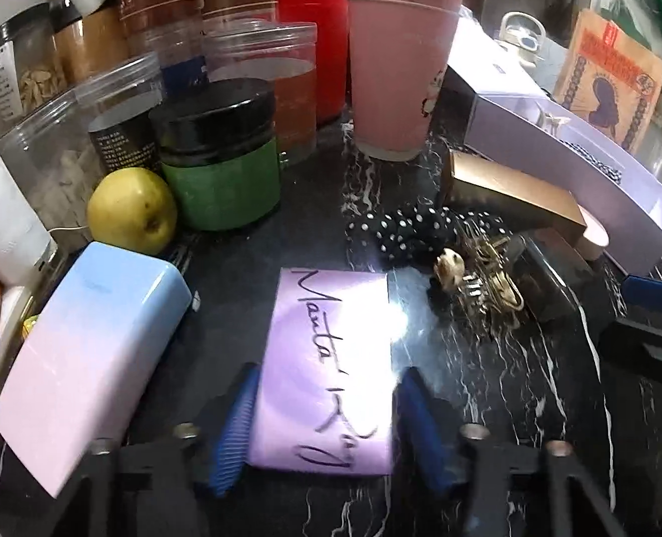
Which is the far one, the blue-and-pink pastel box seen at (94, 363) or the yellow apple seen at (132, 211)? The yellow apple
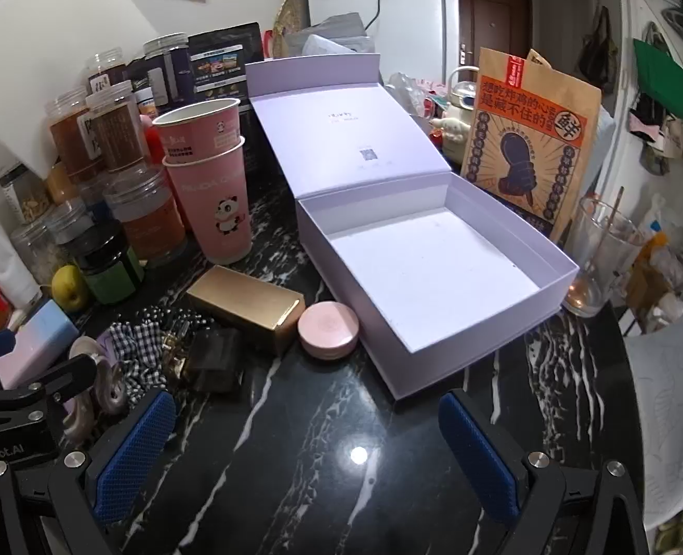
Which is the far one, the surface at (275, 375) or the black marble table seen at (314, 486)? The surface at (275, 375)
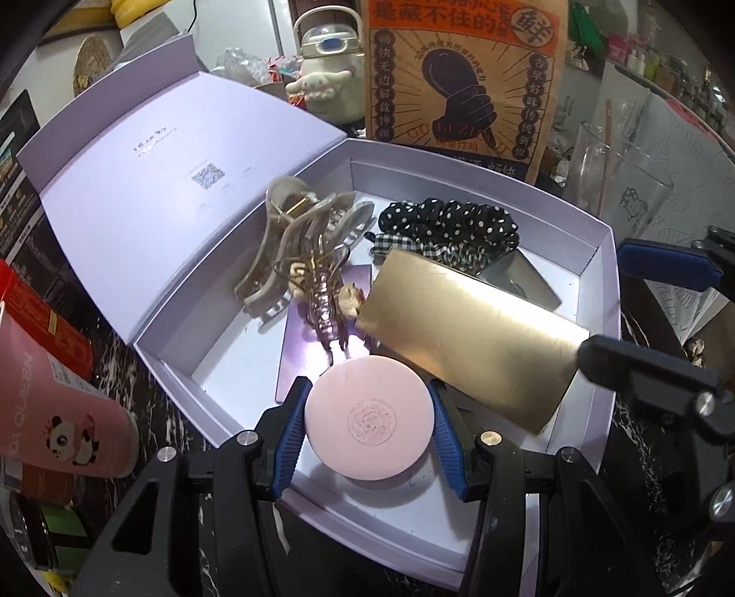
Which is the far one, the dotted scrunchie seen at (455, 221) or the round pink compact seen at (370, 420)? The dotted scrunchie
